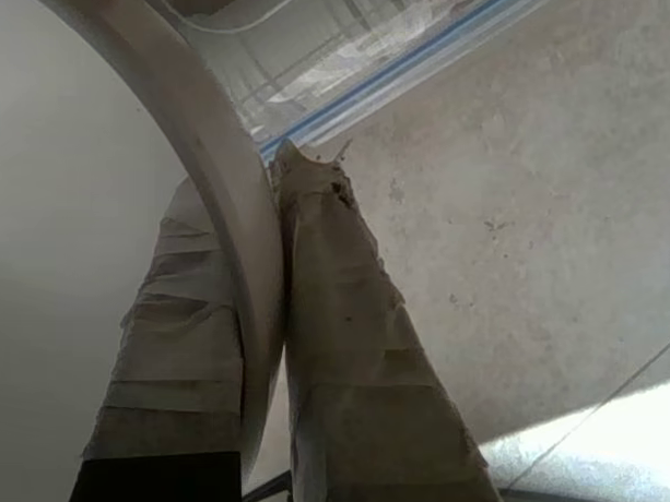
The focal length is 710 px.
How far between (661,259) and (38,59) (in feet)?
2.114

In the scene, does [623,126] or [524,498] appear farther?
[524,498]

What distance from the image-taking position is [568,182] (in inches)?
26.59

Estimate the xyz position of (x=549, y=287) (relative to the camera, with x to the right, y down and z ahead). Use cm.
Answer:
(19.4, 3.3, 70.8)

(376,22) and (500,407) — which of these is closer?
(376,22)

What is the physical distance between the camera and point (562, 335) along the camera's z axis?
0.720 m

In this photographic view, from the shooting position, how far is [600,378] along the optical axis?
0.723 metres

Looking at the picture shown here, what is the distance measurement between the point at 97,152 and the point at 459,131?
573mm

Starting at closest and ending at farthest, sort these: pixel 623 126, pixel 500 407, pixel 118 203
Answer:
pixel 118 203, pixel 623 126, pixel 500 407

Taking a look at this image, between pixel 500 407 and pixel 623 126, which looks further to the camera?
pixel 500 407

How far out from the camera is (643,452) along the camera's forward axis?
0.735m

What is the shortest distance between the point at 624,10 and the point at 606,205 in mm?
167

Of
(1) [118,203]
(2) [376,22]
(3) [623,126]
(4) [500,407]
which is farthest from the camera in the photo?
(4) [500,407]

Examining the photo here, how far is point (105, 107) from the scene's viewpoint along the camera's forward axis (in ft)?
0.446

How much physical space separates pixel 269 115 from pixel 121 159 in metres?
0.265

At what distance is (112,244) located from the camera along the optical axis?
14.6 cm

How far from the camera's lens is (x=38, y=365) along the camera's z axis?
149mm

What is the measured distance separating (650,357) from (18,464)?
662 millimetres

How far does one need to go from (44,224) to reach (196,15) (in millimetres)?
285

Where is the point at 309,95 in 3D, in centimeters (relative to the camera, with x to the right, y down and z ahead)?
(-1.5, -8.6, 39.1)

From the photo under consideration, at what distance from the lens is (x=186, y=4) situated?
40.0cm

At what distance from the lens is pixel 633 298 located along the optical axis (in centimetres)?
69.3

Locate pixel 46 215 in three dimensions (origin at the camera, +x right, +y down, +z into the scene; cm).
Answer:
(-6.4, -0.8, 14.7)
